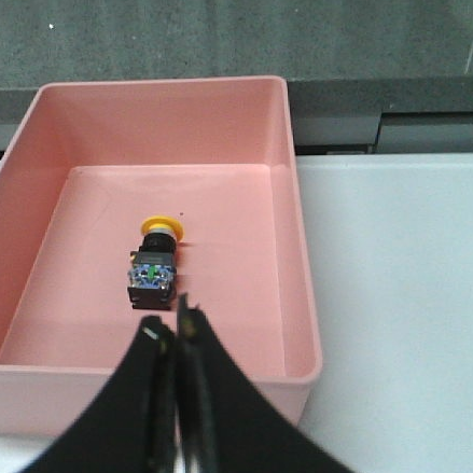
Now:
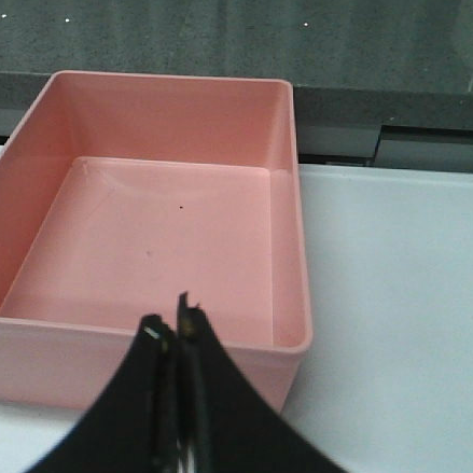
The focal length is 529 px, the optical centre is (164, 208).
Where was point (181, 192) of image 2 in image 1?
[181, 197]
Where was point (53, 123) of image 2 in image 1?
[44, 138]
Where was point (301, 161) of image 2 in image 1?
[300, 153]
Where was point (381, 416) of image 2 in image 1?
[399, 423]
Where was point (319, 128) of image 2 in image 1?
[317, 119]
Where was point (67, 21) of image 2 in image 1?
[50, 27]
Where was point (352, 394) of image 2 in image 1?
[368, 402]
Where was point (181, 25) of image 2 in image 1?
[168, 21]
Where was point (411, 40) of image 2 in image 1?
[406, 19]
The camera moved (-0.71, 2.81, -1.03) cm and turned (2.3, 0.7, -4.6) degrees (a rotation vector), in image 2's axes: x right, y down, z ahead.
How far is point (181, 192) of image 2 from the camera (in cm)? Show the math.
Match in image 1: (181, 197)
Lens distortion: small
With the camera's turn undone = (181, 197) rotated by (-2.3, -0.7, 4.6) degrees = (175, 219)
Disparity in y = 219 − 192 = 27 px
Pixels from centre = 219 − 208 = 11 px
Depth = (focal length × move down − pixels from centre × move ahead) / disparity = (529 × 2.81 − 11 × (-1.03)) / 27 = (1486.49 − (-11.33)) / 27 = 1497.82 / 27 = 55.5 cm
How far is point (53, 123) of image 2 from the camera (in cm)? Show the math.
Match in image 1: (44, 138)
Lens distortion: small
With the camera's turn undone = (44, 138) rotated by (-2.3, -0.7, 4.6) degrees = (43, 150)
Disparity in y = 150 − 123 = 27 px
Pixels from centre = 150 − 208 = -58 px
Depth = (focal length × move down − pixels from centre × move ahead) / disparity = (529 × 2.81 − (-58) × (-1.03)) / 27 = (1486.49 − 59.74) / 27 = 1426.75 / 27 = 52.8 cm
